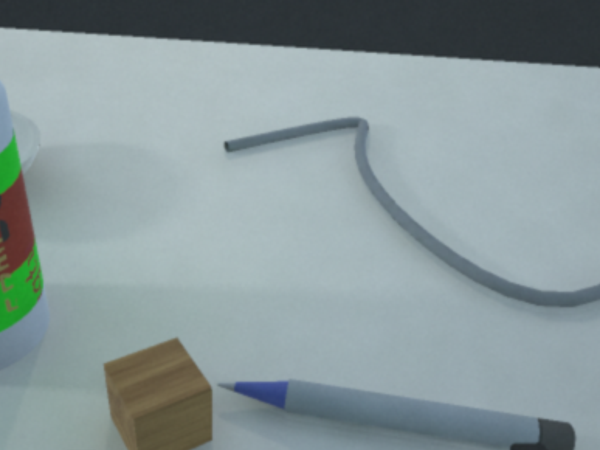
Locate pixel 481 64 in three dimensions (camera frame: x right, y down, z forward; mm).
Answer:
(130, -115, 487)

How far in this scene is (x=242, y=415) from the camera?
0.204m

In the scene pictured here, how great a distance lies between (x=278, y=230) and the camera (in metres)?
0.291

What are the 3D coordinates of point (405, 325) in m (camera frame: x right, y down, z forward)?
(0.039, 0.037, 0.245)

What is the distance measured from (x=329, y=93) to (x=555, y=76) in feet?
0.562

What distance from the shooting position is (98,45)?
0.466m

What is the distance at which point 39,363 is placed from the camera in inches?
8.48

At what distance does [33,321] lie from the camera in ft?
0.713

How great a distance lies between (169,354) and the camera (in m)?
0.192

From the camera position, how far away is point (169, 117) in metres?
0.378

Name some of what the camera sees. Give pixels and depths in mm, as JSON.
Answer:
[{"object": "cube", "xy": [158, 402], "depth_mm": 177}, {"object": "pen", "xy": [410, 415], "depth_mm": 198}]

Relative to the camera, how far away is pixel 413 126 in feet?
1.280
